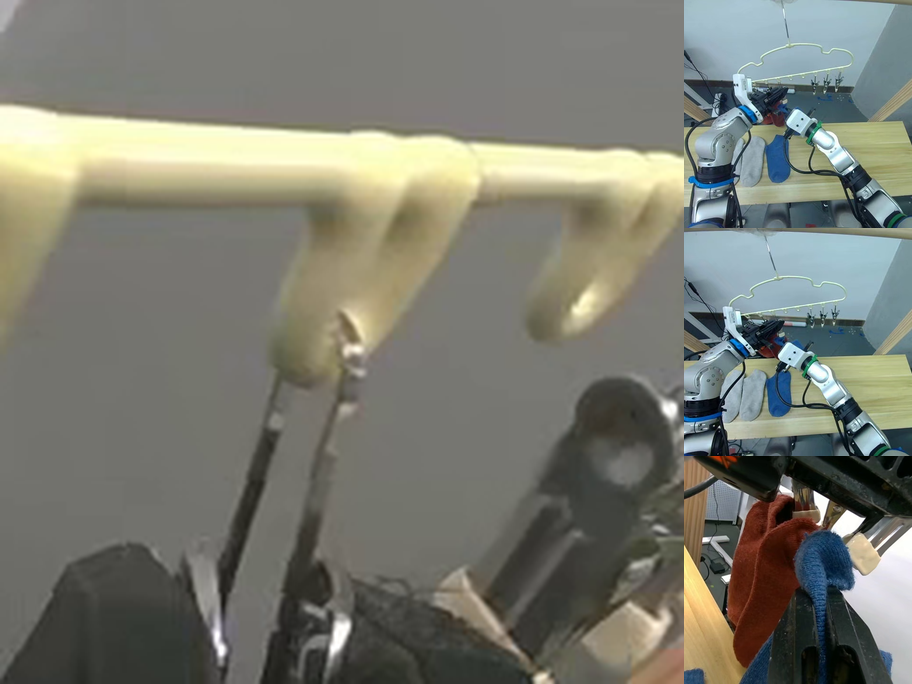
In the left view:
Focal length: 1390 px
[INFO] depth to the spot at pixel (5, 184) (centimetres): 8.1
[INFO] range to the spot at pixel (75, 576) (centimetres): 8.7
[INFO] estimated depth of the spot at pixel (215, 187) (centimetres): 9.1
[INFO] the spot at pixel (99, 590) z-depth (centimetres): 8.4
